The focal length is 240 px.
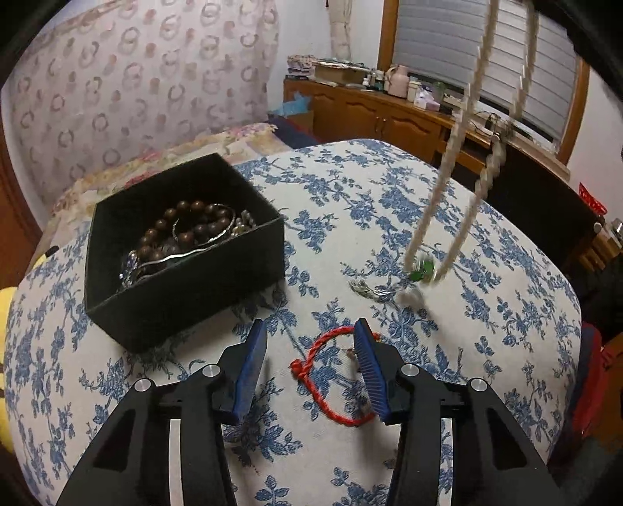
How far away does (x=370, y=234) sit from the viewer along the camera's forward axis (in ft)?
0.704

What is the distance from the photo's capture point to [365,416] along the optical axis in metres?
0.114

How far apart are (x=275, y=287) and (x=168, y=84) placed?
6.529 feet

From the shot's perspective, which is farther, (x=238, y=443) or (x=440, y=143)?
(x=440, y=143)

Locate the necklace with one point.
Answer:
[454,148]

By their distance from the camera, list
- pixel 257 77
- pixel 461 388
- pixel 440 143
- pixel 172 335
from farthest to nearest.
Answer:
pixel 257 77 > pixel 440 143 > pixel 172 335 > pixel 461 388

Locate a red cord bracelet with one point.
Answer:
(331, 380)

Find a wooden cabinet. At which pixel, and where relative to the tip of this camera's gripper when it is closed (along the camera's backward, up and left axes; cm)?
[389,117], offset (-103.3, 90.7, -46.4)

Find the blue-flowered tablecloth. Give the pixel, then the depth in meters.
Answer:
(487, 311), 0.163 meters

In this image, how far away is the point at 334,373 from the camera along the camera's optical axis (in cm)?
13.2

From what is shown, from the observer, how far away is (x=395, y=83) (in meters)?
1.183

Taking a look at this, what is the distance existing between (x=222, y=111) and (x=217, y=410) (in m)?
2.147

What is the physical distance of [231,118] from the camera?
168.1 centimetres

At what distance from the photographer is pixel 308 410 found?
0.117 meters

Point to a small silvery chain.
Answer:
[368,290]

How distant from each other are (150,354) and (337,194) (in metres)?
0.233

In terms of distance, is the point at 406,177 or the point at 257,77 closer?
the point at 406,177

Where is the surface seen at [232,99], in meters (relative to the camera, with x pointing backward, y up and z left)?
(-1.560, 1.378, 0.652)

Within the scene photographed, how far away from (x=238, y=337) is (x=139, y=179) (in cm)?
108.1

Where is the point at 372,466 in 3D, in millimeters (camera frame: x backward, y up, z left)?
(-94, -111, -33)

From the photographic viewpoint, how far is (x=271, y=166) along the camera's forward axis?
29.2 cm

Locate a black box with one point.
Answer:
(187, 249)

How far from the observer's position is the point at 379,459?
9.7 centimetres
